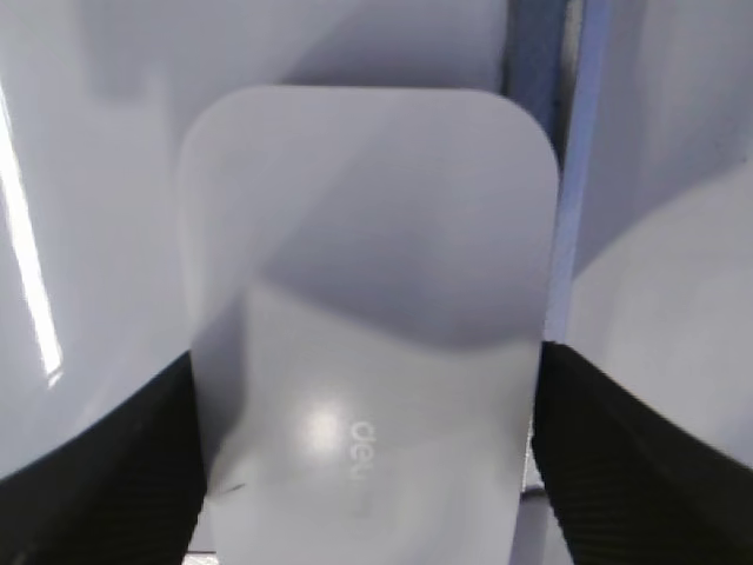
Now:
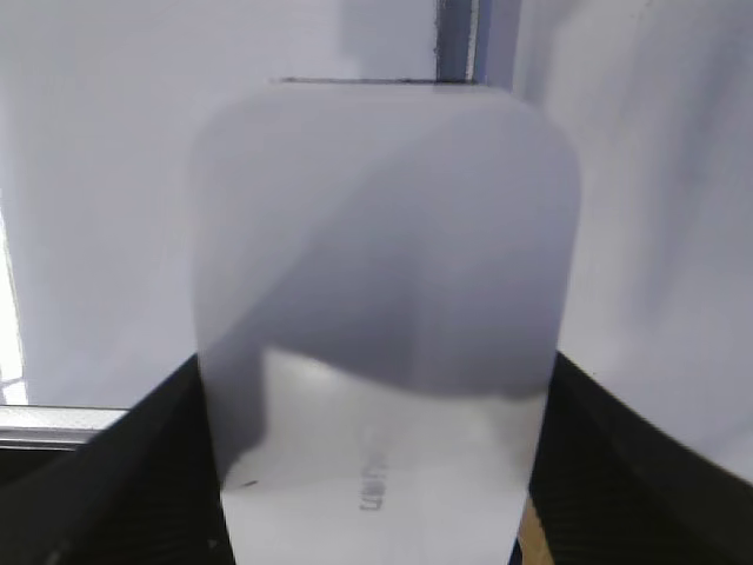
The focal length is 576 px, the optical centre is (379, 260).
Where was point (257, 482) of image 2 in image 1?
moved
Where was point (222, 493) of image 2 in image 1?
moved
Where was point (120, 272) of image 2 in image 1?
[12, 364]
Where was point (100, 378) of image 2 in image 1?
hidden
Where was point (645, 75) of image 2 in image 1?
out of view
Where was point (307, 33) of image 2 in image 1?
out of view
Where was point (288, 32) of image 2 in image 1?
out of view
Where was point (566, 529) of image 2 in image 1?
on the gripper
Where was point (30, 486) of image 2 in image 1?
on the gripper
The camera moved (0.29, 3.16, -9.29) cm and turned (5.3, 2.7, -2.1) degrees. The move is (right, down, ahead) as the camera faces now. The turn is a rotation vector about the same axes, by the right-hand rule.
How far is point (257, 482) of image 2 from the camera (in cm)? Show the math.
In image 1: it moved, so can't triangulate
Depth by eye ≈ 10.9 cm
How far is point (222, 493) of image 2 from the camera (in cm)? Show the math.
In image 1: it moved, so can't triangulate
Depth by eye ≈ 11.0 cm
